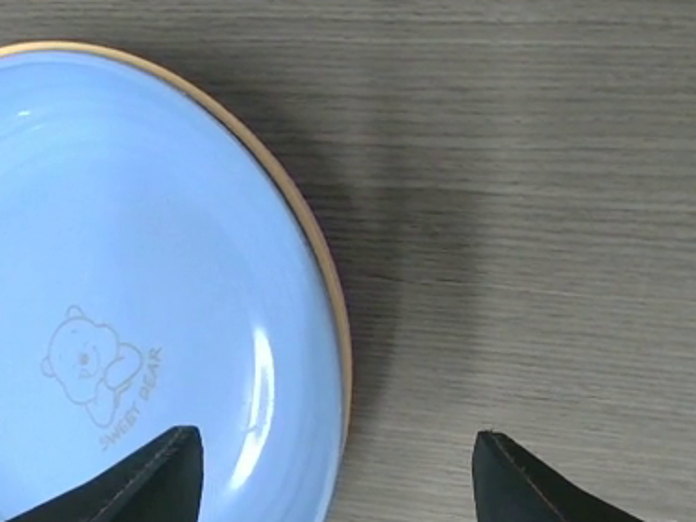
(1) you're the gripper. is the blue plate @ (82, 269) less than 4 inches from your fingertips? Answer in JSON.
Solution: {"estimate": false}
